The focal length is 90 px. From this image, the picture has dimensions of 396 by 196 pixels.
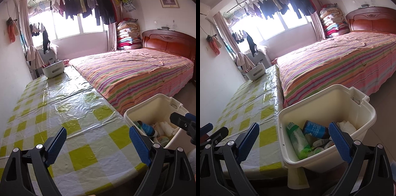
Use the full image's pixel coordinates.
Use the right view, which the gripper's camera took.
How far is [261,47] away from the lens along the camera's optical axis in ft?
6.482

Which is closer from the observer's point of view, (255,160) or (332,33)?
(255,160)

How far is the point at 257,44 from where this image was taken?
1.863 meters

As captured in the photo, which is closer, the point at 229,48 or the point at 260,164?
the point at 260,164

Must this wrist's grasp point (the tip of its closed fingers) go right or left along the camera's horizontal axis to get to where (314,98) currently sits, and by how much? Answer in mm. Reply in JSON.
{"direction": "right", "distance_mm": 54}

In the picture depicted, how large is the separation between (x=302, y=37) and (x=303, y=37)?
1.8 cm

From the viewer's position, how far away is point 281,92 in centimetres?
47.5

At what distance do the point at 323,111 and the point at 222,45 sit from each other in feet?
6.716

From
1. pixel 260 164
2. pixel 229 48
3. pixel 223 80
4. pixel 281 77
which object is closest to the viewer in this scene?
pixel 260 164

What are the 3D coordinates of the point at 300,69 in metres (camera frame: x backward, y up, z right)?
(-0.504, 0.159, 0.012)

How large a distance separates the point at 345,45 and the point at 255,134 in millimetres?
855

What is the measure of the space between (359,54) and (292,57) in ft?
2.319

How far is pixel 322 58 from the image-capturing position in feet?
1.716

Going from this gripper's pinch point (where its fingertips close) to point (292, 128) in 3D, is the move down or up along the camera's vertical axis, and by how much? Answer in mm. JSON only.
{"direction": "down", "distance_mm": 46}

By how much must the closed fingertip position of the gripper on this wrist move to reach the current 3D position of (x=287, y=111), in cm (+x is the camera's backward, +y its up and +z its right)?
(-13.8, -0.1, -2.6)

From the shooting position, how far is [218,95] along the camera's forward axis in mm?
815

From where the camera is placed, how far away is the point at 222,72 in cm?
101.1

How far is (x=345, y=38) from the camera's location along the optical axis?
104.8cm

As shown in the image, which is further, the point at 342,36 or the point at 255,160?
the point at 342,36

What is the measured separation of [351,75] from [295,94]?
1.128 ft

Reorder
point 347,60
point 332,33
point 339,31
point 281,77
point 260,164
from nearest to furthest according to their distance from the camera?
point 260,164 → point 347,60 → point 281,77 → point 339,31 → point 332,33

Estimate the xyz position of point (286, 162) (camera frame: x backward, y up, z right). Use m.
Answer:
(-0.137, -0.118, -0.019)

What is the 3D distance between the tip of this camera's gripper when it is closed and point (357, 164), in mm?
100

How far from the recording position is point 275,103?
1.128 feet

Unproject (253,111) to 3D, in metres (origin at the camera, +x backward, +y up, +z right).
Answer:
(-0.368, -0.057, -0.194)

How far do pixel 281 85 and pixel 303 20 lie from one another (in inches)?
115.94
